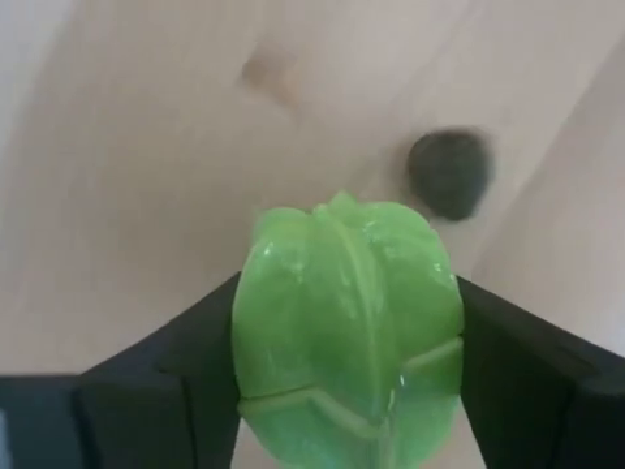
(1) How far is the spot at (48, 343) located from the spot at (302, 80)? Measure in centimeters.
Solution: 10.8 cm
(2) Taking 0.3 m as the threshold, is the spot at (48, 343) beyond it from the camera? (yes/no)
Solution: no
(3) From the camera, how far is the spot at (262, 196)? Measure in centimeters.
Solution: 12.4 cm
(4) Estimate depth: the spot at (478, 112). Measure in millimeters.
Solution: 128 mm
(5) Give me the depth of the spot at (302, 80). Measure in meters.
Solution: 0.119 m
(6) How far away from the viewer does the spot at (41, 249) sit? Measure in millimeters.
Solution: 119 mm
